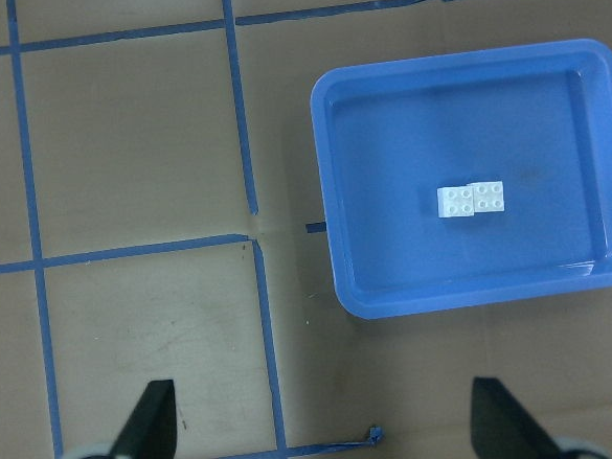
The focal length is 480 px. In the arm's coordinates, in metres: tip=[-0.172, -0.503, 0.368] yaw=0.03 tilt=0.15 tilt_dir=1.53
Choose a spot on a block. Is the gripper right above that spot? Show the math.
Block: pixel (456, 200)
Going straight down, the gripper lands at: (296, 275)
Error right in the picture: about 0.171 m
Error up in the picture: about 0.080 m
Picture right, in the arm's axes = (cos(yaw), sin(yaw)) = (cos(0.03), sin(0.03)) = (1.000, 0.030)
Picture up, in the arm's axes = (-sin(yaw), cos(yaw)) = (-0.030, 1.000)
Move = error right * picture right + error up * picture up = 0.171 * (1.000, 0.030) + 0.080 * (-0.030, 1.000) = (0.169, 0.085) m
New position = tip + move = (-0.172, -0.503) + (0.169, 0.085) = (-0.003, -0.418) m
Length of the move = sqrt(0.169^2 + 0.085^2) = 0.189 m
Lined up (within 0.02 m)? 0.189 >= 0.02, so no
